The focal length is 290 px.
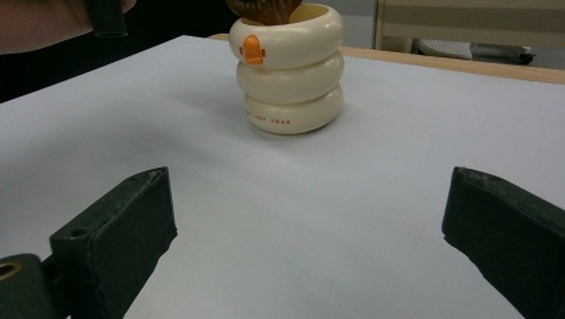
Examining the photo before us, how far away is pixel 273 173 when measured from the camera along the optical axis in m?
0.242

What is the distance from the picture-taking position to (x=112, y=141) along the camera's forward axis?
31.2cm

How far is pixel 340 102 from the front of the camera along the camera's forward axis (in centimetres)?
28.6

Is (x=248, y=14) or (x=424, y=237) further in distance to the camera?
(x=248, y=14)

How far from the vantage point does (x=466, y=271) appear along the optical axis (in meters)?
0.160

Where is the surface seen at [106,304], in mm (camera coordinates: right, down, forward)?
(-36, 30, 59)

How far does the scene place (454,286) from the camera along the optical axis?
0.507ft

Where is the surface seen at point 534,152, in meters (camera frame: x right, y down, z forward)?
(0.198, -0.006, 0.228)

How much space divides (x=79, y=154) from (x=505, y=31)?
144.8 centimetres

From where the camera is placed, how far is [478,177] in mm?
80

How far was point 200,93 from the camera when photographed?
0.384m

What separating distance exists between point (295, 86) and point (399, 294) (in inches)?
6.74

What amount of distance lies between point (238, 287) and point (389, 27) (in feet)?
4.913

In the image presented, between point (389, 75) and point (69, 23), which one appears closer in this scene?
point (69, 23)

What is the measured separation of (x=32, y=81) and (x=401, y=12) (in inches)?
54.32

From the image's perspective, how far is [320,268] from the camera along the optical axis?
171mm

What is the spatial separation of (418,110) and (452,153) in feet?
0.238

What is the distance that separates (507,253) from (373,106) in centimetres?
25.5

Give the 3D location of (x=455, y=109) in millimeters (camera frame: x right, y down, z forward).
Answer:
(173, -50, 290)

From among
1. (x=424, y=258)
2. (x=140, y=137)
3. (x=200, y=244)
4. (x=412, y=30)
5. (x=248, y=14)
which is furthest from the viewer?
(x=412, y=30)

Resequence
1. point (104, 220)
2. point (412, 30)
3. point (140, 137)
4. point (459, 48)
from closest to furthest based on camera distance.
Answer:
point (104, 220)
point (140, 137)
point (412, 30)
point (459, 48)

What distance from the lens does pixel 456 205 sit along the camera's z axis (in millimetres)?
86

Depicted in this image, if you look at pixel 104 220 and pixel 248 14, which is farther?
pixel 248 14
